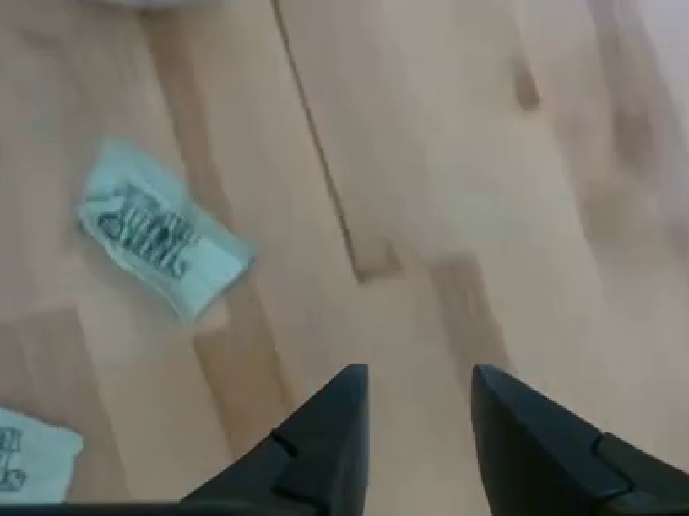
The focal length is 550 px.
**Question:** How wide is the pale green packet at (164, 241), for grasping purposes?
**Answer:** Probably around 3.2 centimeters.

